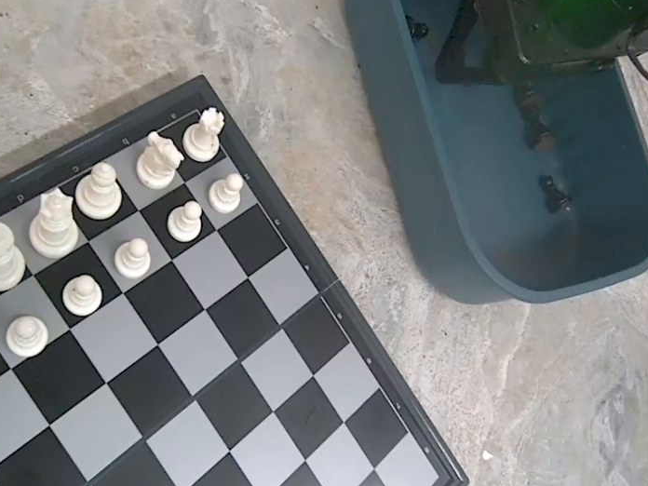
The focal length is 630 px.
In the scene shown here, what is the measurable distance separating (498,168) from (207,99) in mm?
210

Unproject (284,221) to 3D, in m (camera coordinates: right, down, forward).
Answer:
(-0.022, -0.010, 0.331)

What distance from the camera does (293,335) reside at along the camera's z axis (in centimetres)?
31.6

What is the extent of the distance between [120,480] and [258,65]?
22.8cm

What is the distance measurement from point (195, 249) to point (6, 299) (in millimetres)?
85

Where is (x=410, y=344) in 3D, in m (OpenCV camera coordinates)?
(0.050, 0.057, 0.370)

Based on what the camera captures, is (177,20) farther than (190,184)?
Yes

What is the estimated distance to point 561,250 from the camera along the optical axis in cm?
43.1

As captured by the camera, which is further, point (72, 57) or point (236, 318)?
point (72, 57)

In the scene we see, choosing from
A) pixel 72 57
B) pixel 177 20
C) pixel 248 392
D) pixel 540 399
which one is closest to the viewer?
pixel 248 392

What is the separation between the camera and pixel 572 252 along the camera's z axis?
42.8cm

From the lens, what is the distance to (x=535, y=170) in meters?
0.449

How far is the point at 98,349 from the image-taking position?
275 millimetres

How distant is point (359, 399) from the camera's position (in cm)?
32.3

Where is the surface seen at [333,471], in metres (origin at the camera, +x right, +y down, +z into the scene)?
(0.004, 0.106, 0.306)

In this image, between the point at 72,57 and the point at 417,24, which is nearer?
the point at 72,57

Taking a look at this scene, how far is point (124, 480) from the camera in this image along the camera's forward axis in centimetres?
26.5

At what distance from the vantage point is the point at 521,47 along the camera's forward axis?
331mm

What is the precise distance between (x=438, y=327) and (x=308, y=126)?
0.457 ft

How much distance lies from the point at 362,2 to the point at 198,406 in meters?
0.239

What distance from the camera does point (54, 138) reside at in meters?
0.313

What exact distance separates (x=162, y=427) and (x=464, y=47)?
0.280 meters

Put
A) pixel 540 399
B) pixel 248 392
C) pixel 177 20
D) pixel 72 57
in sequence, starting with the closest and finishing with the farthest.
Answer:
pixel 248 392
pixel 72 57
pixel 177 20
pixel 540 399
